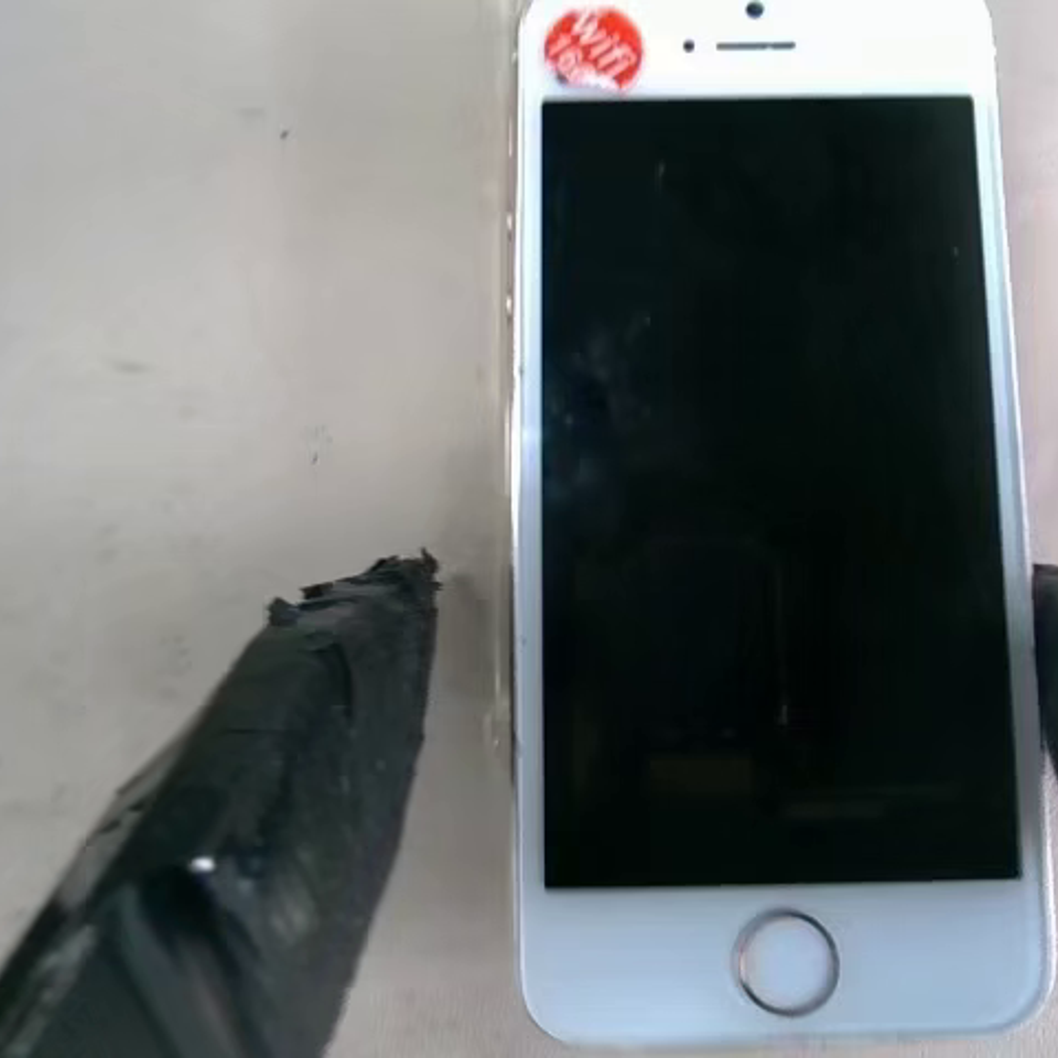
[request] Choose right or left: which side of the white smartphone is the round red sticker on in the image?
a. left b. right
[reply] a. left
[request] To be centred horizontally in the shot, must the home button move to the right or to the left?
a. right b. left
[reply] b. left
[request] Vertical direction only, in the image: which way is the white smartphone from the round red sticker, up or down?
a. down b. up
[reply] a. down
